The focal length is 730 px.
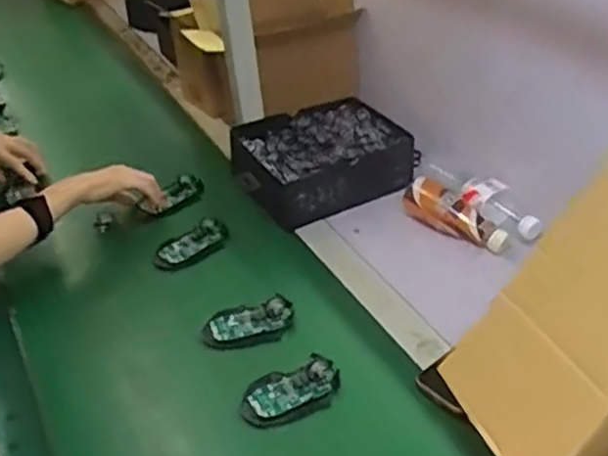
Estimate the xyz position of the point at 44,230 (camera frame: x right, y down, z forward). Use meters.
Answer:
(-0.347, 0.004, 1.007)

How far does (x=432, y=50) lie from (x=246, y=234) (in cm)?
46.1

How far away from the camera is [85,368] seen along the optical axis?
90.0cm

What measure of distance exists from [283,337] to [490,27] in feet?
2.014

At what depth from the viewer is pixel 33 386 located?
878mm

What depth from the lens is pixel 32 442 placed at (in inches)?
32.61

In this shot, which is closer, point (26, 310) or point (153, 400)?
point (153, 400)

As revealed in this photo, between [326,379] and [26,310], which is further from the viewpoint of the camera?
[26,310]

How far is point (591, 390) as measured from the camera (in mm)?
532

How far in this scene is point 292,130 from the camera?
1.156m

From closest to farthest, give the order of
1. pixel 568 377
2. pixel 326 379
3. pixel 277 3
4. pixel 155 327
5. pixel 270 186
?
1. pixel 568 377
2. pixel 326 379
3. pixel 155 327
4. pixel 270 186
5. pixel 277 3

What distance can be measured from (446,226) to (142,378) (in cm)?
45.3

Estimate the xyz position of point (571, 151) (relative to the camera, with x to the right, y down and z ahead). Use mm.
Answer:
(415, -119, 1118)

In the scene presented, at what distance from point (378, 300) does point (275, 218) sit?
0.712 feet

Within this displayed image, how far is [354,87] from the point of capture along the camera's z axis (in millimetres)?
1318

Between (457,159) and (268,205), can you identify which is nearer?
(268,205)

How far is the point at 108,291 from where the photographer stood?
3.349 feet

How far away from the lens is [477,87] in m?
1.221

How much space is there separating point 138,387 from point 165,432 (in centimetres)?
7.1

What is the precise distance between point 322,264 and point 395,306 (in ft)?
0.463

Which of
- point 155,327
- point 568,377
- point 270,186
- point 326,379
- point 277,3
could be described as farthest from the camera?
point 277,3

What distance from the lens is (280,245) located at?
1.054m

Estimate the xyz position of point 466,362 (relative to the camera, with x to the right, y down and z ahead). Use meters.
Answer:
(0.144, 0.119, 0.637)
